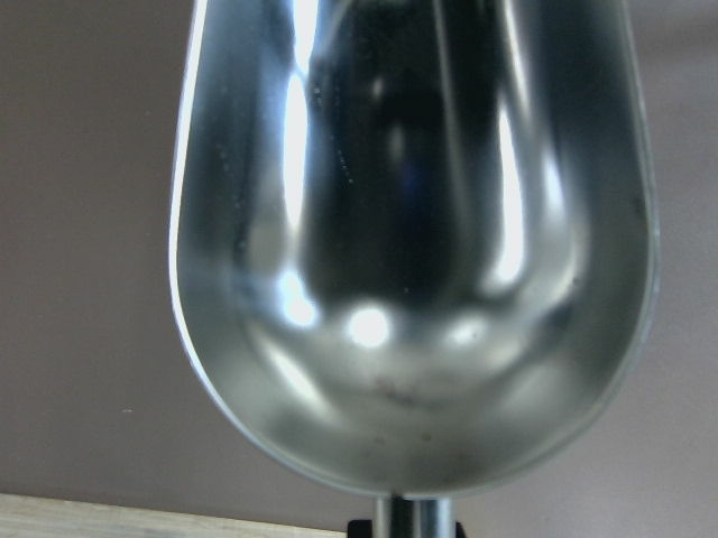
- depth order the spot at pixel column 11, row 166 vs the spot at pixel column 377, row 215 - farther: spot at pixel column 11, row 166
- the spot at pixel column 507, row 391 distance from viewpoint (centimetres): 16.2
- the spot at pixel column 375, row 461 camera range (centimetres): 14.4
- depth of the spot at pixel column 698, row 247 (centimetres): 39.5
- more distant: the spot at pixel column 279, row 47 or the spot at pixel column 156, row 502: spot at pixel column 156, row 502
